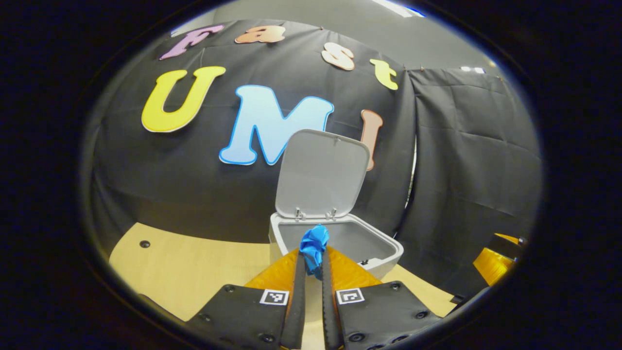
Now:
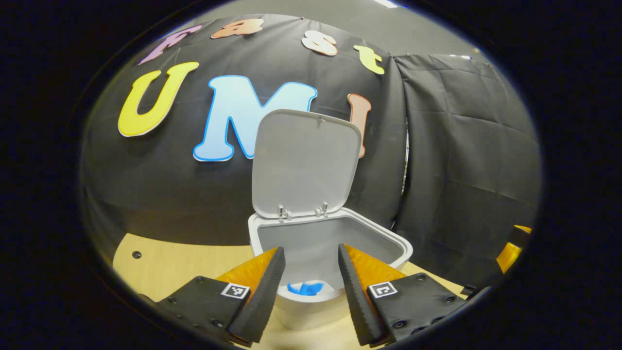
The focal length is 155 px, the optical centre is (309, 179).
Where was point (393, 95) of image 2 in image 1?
[404, 111]
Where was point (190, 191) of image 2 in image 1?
[211, 189]
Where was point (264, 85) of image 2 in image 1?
[286, 98]
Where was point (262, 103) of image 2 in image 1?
[284, 115]
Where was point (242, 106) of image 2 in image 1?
[266, 116]
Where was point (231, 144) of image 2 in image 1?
[255, 150]
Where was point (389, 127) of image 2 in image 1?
[398, 142]
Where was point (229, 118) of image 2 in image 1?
[254, 127]
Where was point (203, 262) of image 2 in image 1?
[214, 254]
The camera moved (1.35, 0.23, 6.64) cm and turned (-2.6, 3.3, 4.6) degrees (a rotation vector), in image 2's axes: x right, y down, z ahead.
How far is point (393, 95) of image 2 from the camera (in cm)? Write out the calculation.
Same point in image 1: (404, 111)
Lens distortion: too large to triangulate
Depth: about 77.4 cm
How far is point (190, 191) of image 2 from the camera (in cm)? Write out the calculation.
Same point in image 1: (211, 189)
Lens distortion: too large to triangulate
Depth: about 42.2 cm
